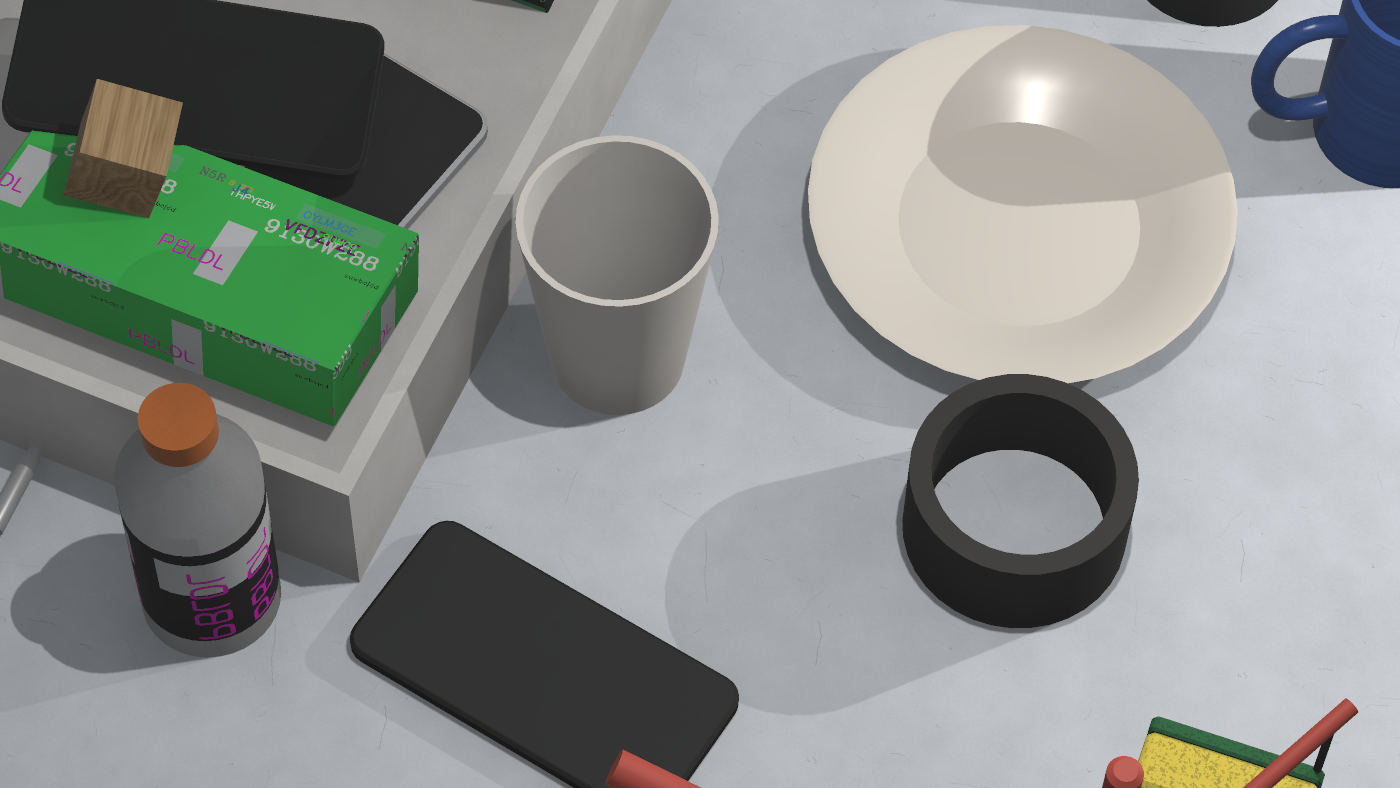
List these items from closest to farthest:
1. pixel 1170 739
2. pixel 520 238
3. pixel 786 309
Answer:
pixel 1170 739 → pixel 520 238 → pixel 786 309

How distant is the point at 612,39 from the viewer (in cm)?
175.5

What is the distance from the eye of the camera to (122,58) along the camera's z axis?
175.0cm

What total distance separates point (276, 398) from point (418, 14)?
0.218 meters

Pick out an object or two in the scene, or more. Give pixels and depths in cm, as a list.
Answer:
- block [123,148]: 167.8 cm
- bottle [197,525]: 157.1 cm

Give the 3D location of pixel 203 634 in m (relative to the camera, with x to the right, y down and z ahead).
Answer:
(-0.202, 0.098, 1.644)

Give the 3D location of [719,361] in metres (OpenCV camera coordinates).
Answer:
(0.008, -0.014, 1.738)

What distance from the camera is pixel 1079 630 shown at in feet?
5.496

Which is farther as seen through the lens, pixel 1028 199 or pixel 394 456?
pixel 1028 199

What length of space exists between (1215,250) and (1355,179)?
8.6cm

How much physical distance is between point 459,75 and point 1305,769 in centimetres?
57.8

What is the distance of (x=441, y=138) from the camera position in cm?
178.0

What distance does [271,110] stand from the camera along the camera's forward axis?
1748 millimetres

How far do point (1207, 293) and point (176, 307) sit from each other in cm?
43.9

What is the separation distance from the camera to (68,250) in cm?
169.7

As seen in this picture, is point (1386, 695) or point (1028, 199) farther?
point (1028, 199)

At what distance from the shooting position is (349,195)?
1764 mm

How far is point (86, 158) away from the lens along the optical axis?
5.493 feet
